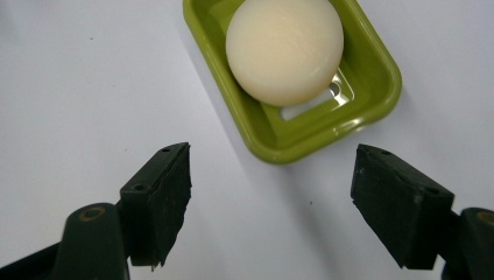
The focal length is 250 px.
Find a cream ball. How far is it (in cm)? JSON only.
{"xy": [283, 32], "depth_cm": 14.0}
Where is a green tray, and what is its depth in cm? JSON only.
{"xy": [280, 139], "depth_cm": 16.4}
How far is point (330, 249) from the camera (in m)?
0.163
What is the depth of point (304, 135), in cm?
15.7
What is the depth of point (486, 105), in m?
0.160
